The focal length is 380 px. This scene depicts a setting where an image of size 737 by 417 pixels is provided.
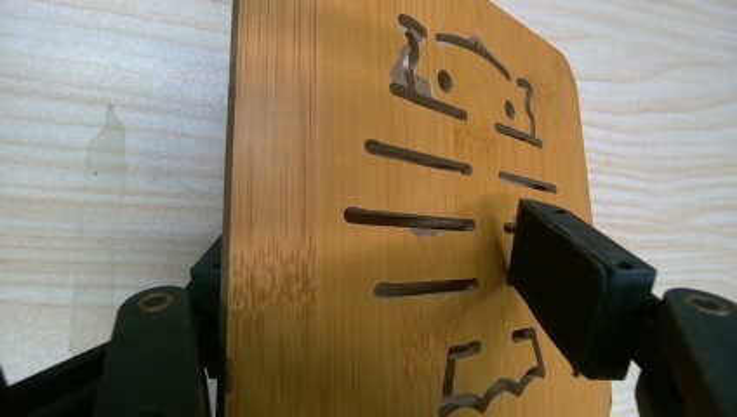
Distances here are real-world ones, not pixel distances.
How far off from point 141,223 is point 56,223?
2.0 cm

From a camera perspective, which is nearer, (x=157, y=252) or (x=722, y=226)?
(x=157, y=252)

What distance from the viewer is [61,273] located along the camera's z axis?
0.10 metres

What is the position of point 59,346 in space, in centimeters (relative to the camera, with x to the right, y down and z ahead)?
(-7.8, 3.5, 9.4)

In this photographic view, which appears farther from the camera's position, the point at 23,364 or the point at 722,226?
the point at 722,226

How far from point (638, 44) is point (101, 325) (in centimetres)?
23.8

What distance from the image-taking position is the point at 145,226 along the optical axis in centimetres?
10.4

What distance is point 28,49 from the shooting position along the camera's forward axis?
0.335ft

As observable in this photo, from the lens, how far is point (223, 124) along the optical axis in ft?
0.38

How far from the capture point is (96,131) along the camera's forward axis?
0.10 m

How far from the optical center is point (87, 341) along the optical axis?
3.79 inches

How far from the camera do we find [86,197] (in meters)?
0.10

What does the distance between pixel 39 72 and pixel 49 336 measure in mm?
70

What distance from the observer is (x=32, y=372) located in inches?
3.63

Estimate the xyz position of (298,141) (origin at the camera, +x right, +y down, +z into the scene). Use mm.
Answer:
(-13, -13, 71)

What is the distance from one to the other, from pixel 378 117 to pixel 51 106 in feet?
0.30

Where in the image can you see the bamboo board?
(348, 216)

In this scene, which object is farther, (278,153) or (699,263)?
(699,263)
